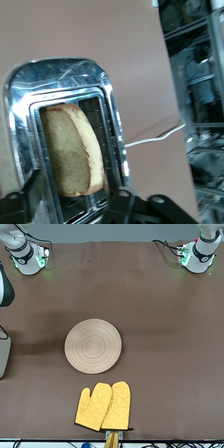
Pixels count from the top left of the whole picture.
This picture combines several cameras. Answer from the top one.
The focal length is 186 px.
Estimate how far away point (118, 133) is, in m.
0.268
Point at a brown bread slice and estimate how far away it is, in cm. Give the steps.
Pixel: (72, 152)
Edge pixels: (63, 103), (84, 195)
Apparent span = √((84 − 63)² + (195 − 103)²) = 94 px
Real span ≈ 10.0 cm
Depth = focal length × real span ÷ apparent span = 186 × 10.0 ÷ 94 = 19.8 cm
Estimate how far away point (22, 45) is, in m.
0.377
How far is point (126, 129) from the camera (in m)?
0.530
